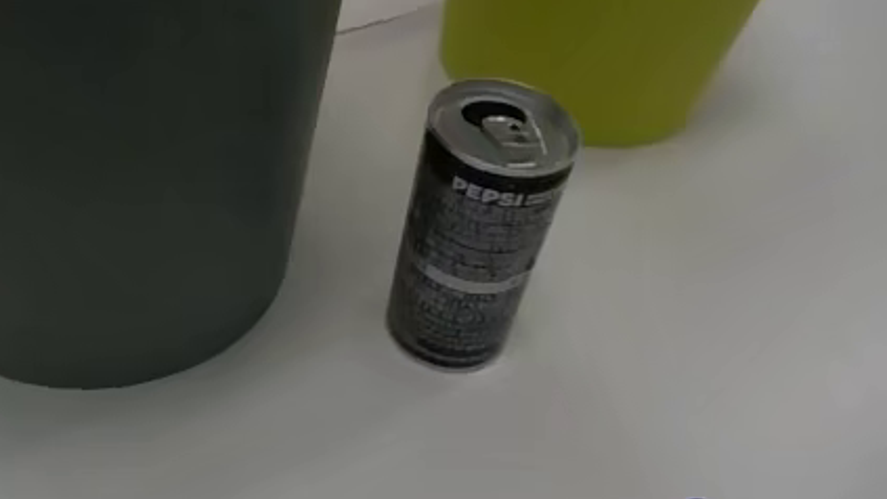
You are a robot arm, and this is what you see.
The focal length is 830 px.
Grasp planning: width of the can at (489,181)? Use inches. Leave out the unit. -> 1.9
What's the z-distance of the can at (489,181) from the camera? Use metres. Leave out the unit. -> 0.263
